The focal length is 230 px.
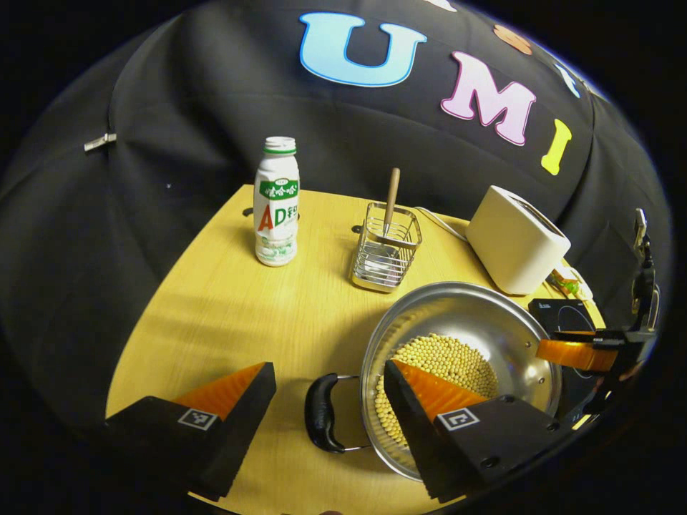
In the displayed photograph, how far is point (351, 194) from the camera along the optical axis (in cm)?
66.7

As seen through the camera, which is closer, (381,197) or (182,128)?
(182,128)

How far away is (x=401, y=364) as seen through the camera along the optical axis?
13.7cm

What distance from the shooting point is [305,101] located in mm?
436

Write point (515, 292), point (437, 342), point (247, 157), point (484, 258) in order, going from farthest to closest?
point (247, 157) > point (484, 258) > point (515, 292) > point (437, 342)

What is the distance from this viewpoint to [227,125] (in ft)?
1.430

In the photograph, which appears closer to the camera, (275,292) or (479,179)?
(275,292)

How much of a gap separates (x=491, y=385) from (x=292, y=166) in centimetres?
40.1

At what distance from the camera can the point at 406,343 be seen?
0.248 m

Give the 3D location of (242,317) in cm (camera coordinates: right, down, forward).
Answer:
(-11.7, 7.9, 24.3)

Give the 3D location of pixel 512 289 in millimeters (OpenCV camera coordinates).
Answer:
(334, 68, 361)

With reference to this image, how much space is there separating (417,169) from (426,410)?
0.687 m

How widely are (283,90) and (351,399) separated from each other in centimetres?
67.0

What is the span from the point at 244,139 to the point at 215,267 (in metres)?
0.408

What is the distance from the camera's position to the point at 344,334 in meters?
0.258

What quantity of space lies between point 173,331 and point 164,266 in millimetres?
481

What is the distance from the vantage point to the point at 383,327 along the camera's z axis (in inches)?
8.04

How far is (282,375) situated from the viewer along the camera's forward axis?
0.200 metres

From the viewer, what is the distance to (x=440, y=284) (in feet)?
0.826

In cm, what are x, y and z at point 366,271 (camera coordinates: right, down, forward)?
(3.2, 2.2, 31.8)

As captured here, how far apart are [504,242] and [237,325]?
1.580 ft

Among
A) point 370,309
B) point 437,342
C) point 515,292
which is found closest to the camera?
point 437,342

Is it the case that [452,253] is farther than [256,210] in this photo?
Yes
